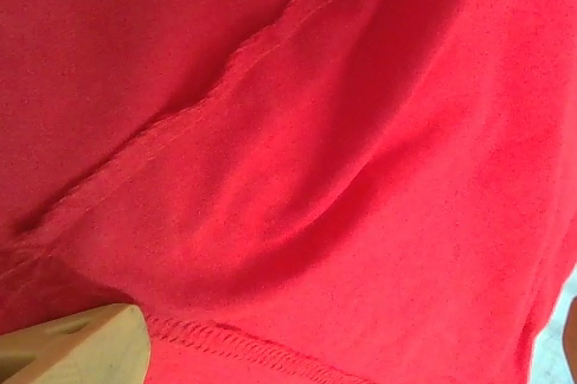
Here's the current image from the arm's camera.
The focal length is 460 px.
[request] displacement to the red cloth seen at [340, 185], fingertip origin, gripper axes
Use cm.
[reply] left by 0 centimeters / up by 1 centimeter / forward by 4 centimeters
